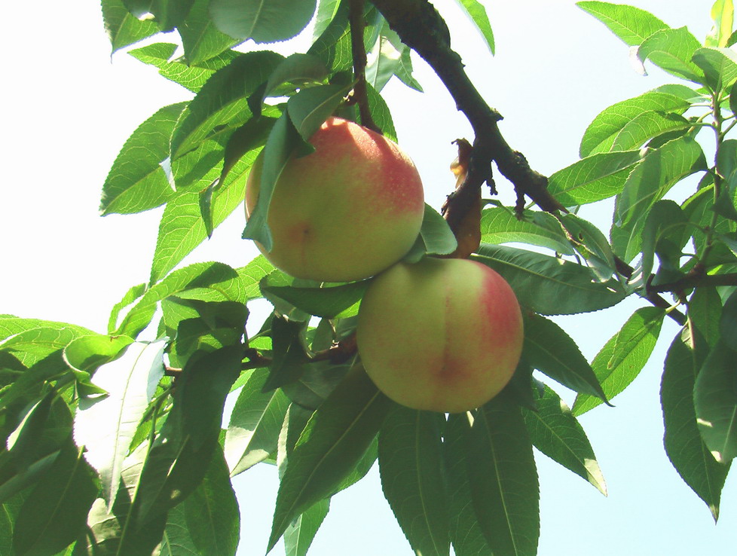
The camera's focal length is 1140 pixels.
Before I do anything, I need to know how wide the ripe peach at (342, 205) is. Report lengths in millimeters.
Around 66 mm
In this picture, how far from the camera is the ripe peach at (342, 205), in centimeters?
Around 42.7 cm
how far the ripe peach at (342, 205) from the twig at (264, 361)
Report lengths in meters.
Around 0.098 m
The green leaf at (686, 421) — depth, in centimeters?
Around 52.1 cm
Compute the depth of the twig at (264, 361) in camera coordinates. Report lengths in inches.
Around 19.4 in
